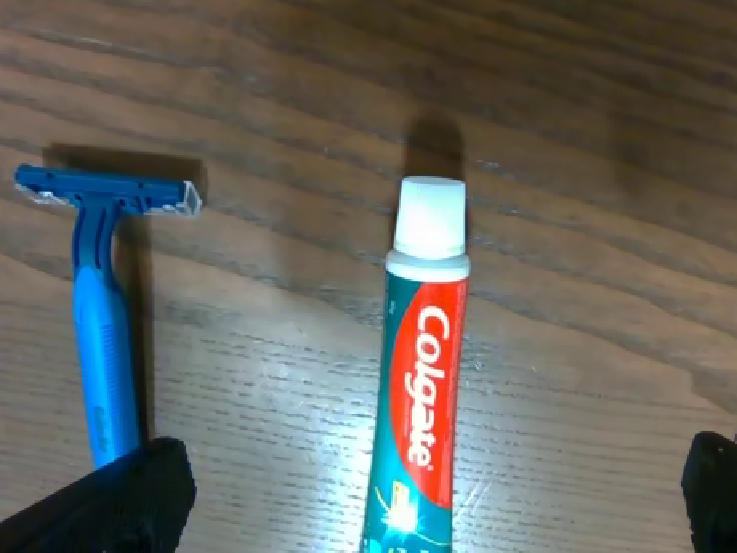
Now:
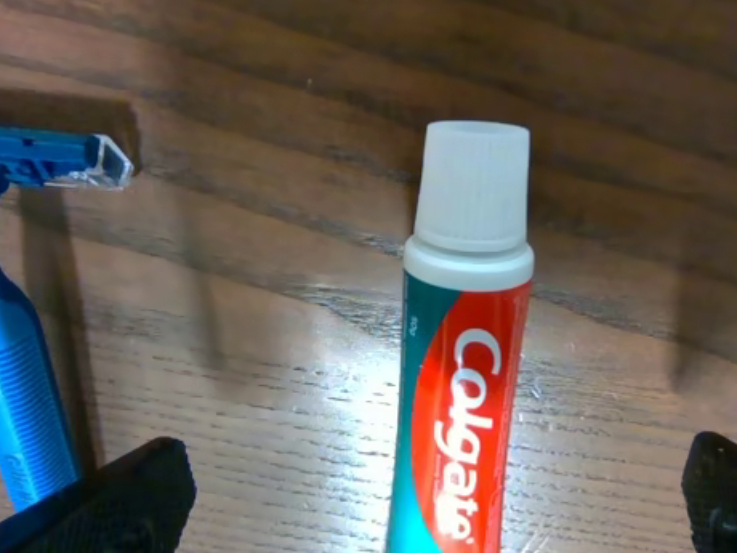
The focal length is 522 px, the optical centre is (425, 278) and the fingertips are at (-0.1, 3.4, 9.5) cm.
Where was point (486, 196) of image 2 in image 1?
[438, 223]
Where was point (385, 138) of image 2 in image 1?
[374, 187]
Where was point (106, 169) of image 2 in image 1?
[189, 203]
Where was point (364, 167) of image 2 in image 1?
[360, 205]
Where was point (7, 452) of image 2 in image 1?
[97, 404]
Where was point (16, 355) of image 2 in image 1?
[115, 330]
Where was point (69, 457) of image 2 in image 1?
[134, 415]
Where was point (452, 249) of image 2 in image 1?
[417, 256]
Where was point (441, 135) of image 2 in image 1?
[410, 185]
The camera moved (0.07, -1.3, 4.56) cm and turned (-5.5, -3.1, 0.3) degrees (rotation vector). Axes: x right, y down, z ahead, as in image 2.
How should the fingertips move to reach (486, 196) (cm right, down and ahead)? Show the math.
In image 1: (438, 223)
Lens distortion: small
With the camera's turn undone = (438, 223) rotated by (5.5, 3.1, -0.3) degrees = (466, 171)
Disparity in y = 171 - 196 = -25 px
Pixels from centre = 171 - 278 = -107 px
Depth = (focal length * move down - pixels from centre * move ahead) / disparity = (522 * (-1.3) - (-107) * 4.56) / (-25) = (-678.6 - (-487.92)) / (-25) = -190.68 / (-25) = 7.6 cm
Right of the camera = (x - centre x) * depth / focal length = (486 - 425) * 7.6 / 522 = 0.9 cm
Down from the camera = (y - centre y) * depth / focal length = (196 - 278) * 7.6 / 522 = -1.2 cm
Offset = (right, down, depth) - fingertips = (0.9, -1.2, 7.6) - (-0.1, 3.4, 9.5) = (1.0, -4.6, -1.9) cm
Would closing now pinch that exact spot? no
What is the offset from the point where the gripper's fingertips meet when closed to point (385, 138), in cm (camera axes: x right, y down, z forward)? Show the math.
In image 1: (374, 187)
Lens distortion: small
With the camera's turn undone = (374, 187) rotated by (5.5, 3.1, -0.3) degrees = (401, 135)
Disparity in x = 401 - 385 = 16 px
Pixels from centre = 401 - 425 = -24 px
Depth = (focal length * move right - pixels from centre * move ahead) / disparity = (522 * 0.07 - (-24) * 4.56) / 16 = (36.54 - (-109.44)) / 16 = 145.98 / 16 = 9.1 cm
Right of the camera = (x - centre x) * depth / focal length = (385 - 425) * 9.1 / 522 = -0.7 cm
Down from the camera = (y - centre y) * depth / focal length = (138 - 278) * 9.1 / 522 = -2.4 cm
Offset = (right, down, depth) - fingertips = (-0.7, -2.4, 9.1) - (-0.1, 3.4, 9.5) = (-0.6, -5.8, -0.4) cm
Would closing now pinch that exact spot? no
